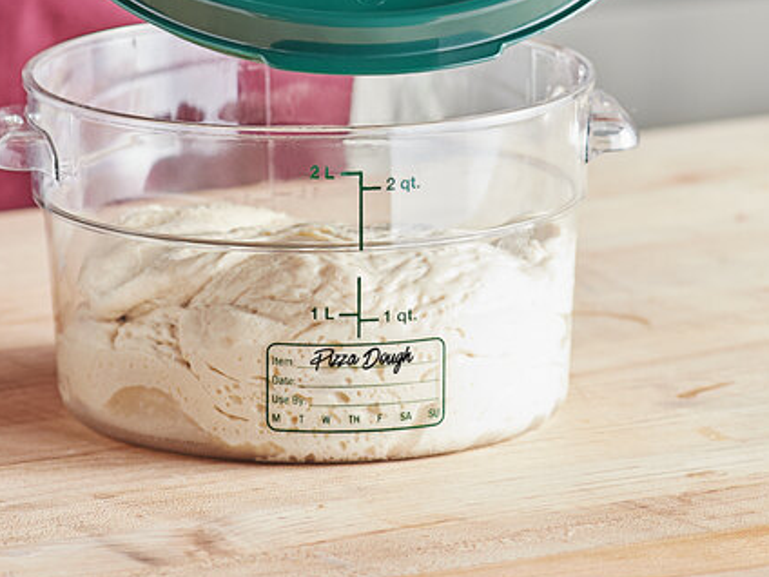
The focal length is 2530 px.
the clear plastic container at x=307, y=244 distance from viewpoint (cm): 80.7
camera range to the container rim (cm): 80.1
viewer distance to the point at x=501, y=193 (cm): 84.3
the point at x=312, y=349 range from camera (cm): 79.5
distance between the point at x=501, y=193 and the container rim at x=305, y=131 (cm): 8.0
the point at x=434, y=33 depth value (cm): 75.0
